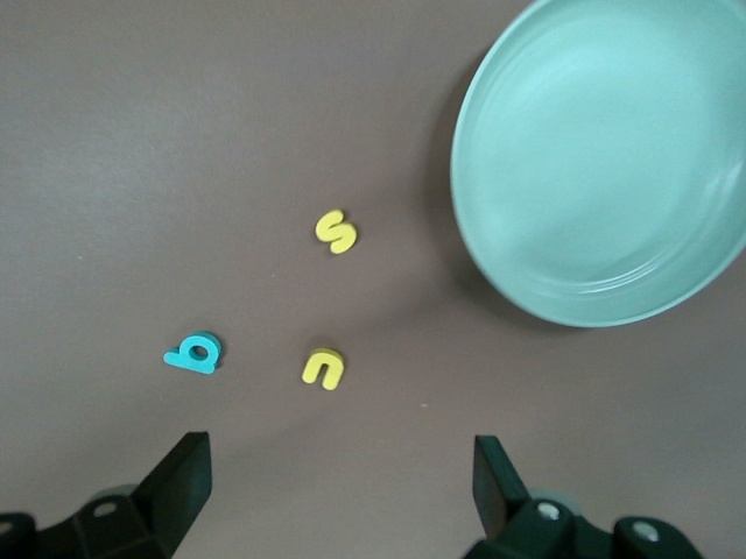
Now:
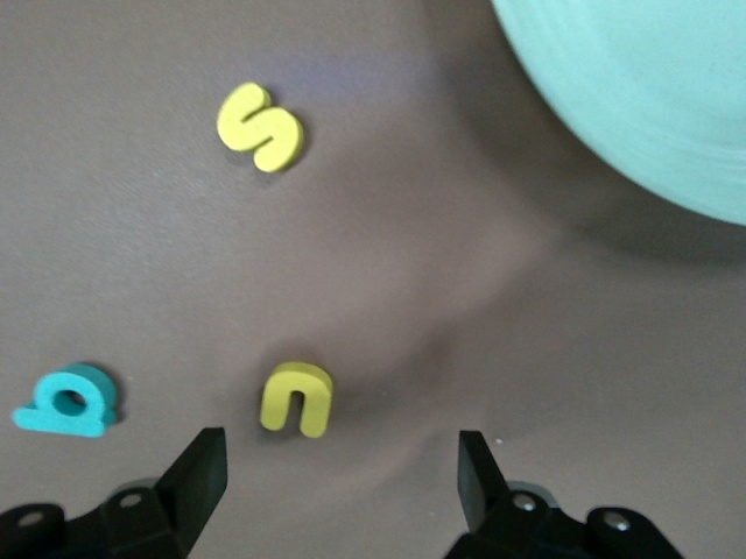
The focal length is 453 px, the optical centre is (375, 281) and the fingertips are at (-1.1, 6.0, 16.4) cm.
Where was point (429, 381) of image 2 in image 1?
[394, 366]
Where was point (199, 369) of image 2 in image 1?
[272, 344]
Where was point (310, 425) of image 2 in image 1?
[328, 382]
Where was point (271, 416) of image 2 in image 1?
[308, 375]
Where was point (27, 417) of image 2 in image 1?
[172, 357]
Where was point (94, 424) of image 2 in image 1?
[209, 366]
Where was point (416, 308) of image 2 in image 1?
[394, 328]
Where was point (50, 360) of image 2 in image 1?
[193, 327]
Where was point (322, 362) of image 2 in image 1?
[340, 350]
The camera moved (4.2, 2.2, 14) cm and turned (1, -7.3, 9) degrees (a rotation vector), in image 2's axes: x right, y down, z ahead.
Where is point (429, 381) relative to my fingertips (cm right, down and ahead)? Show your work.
In image 1: (394, 366)
Lens distortion: small
Corrected for the turn = (394, 366) rotated by (-1, 7.3, -9) degrees = (466, 367)
Parallax in x = 466 − 429 = 37 px
Pixels from centre = 466 − 375 = 91 px
Depth = (focal length × move right − pixels from centre × move ahead) / parallax = (453 × 4.2 − 91 × 14) / 37 = (1902.6 − 1274) / 37 = 628.6 / 37 = 17.0 cm
Right of the camera = (x − centre x) × depth / focal length = (429 − 375) × 17.0 / 453 = 2.0 cm
Down from the camera = (y − centre y) × depth / focal length = (381 − 281) × 17.0 / 453 = 3.8 cm
From the fingertips = (right, down, depth) − fingertips = (2.0, 3.8, 17.0) − (-1.1, 6.0, 16.4) = (3.1, -2.2, 0.6) cm
Between the fingers? no
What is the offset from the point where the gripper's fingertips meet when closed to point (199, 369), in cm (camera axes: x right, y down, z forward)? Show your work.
In image 1: (272, 344)
Lens distortion: small
Corrected for the turn = (272, 344) rotated by (-1, 7.3, -9) degrees = (342, 361)
Parallax in x = 342 − 199 = 143 px
Pixels from centre = 342 − 375 = -33 px
Depth = (focal length × move right − pixels from centre × move ahead) / parallax = (453 × 4.2 − (-33) × 14) / 143 = (1902.6 − (-462)) / 143 = 2364.6 / 143 = 16.5 cm
Right of the camera = (x − centre x) × depth / focal length = (199 − 375) × 16.5 / 453 = -6.4 cm
Down from the camera = (y − centre y) × depth / focal length = (369 − 281) × 16.5 / 453 = 3.2 cm
From the fingertips = (right, down, depth) − fingertips = (-6.4, 3.2, 16.5) − (-1.1, 6.0, 16.4) = (-5.3, -2.8, 0.1) cm
Between the fingers? no
